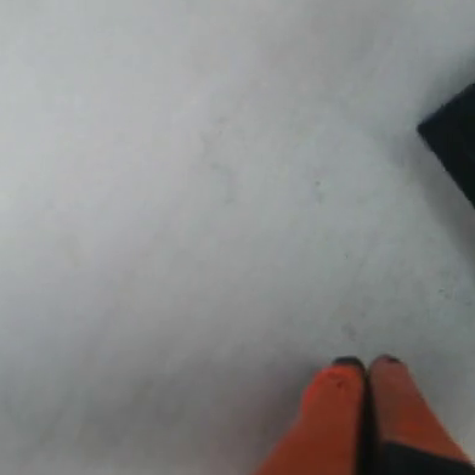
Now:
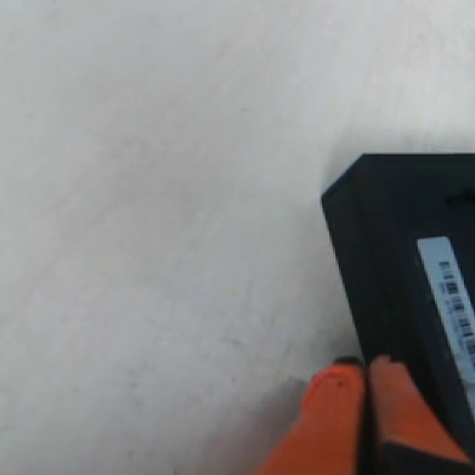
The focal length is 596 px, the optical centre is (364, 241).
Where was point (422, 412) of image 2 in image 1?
on the gripper
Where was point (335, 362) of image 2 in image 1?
on the gripper
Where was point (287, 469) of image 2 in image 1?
on the gripper
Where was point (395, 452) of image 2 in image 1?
on the gripper
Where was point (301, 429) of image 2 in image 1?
on the gripper
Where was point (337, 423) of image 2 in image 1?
on the gripper
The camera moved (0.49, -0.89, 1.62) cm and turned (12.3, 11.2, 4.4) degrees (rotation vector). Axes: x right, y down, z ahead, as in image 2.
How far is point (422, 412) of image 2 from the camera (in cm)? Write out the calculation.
In image 1: it moves with the camera, so can't triangulate
Depth ~ 9.4 cm
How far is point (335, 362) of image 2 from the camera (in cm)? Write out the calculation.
In image 1: it moves with the camera, so can't triangulate
Depth ~ 11.3 cm
